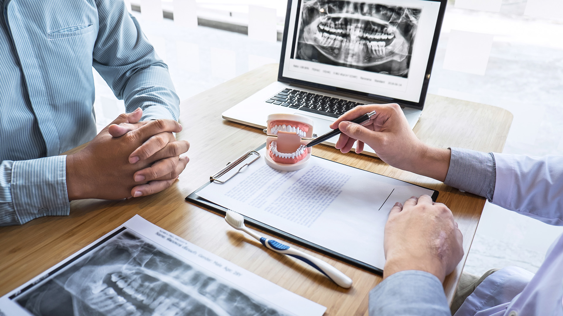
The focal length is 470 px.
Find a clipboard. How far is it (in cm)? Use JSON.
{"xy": [268, 228], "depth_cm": 59.9}
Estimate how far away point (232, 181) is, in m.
0.690
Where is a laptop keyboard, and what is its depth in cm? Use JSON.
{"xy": [313, 102], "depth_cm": 93.3}
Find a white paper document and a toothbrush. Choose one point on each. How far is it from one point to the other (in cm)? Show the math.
White paper document: at (318, 204), depth ≈ 64.6 cm
Toothbrush: at (290, 251), depth ≈ 55.5 cm
Difference in the image plane ≈ 6.2 cm
Depth difference = 64.6 − 55.5 = 9.1 cm
Distance = √(difference in the image plane² + depth difference²) = √(6.2² + 9.1²) = 11.0 cm
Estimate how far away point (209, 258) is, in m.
0.558
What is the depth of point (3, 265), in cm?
54.3
